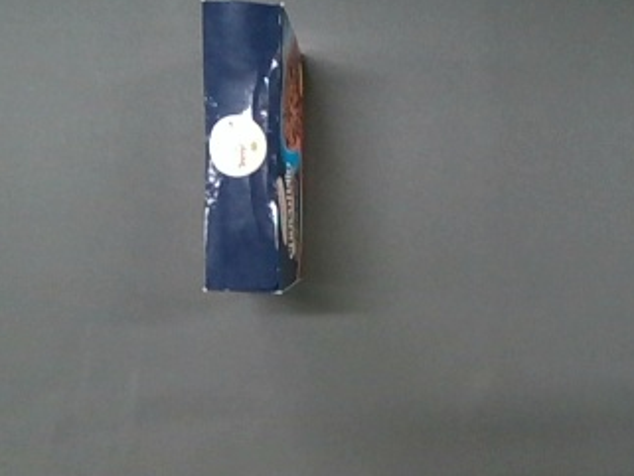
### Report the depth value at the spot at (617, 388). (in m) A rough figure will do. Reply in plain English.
Looks like 0.51 meters.

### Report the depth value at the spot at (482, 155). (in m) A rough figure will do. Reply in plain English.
Looks like 0.52 meters.

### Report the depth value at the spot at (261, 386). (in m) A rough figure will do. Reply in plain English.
Looks like 0.53 meters.

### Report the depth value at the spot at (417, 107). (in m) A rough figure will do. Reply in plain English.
Looks like 0.52 meters.

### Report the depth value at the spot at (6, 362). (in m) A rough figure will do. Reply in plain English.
Looks like 0.54 meters.

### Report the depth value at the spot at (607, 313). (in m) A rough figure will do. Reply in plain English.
Looks like 0.51 meters.

